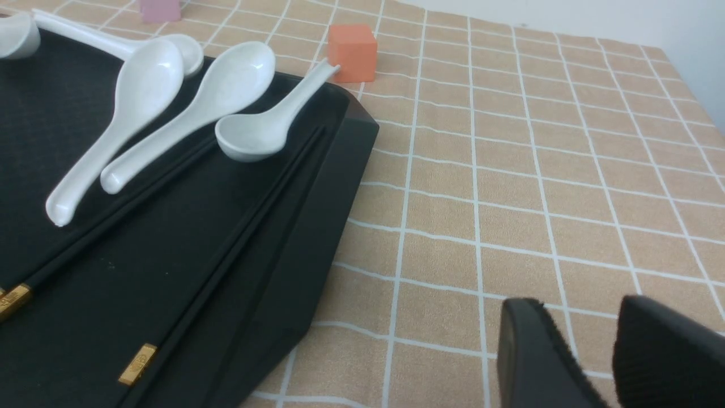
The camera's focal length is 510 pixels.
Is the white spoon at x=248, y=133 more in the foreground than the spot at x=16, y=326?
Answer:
no
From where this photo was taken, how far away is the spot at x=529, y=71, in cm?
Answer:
48.6 centimetres
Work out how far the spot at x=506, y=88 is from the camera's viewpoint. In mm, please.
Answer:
458 millimetres
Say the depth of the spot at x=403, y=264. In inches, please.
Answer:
11.8 inches
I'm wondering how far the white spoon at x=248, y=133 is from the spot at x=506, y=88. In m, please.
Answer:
0.236 metres
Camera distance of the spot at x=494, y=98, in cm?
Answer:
44.3 centimetres
